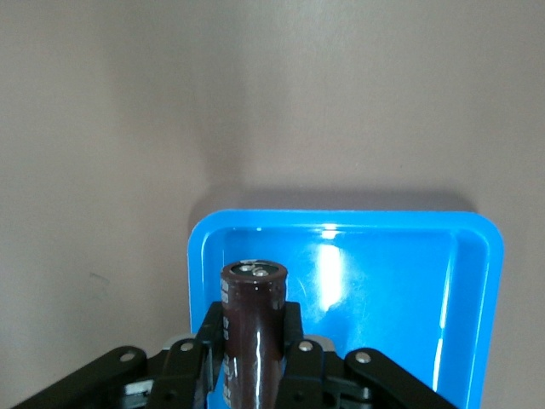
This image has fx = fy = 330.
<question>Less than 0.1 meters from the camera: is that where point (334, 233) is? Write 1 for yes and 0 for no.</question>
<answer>0</answer>
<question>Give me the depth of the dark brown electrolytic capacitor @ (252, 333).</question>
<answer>It's 0.135 meters away.</answer>
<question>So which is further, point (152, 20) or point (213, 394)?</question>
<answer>It would be point (213, 394).</answer>
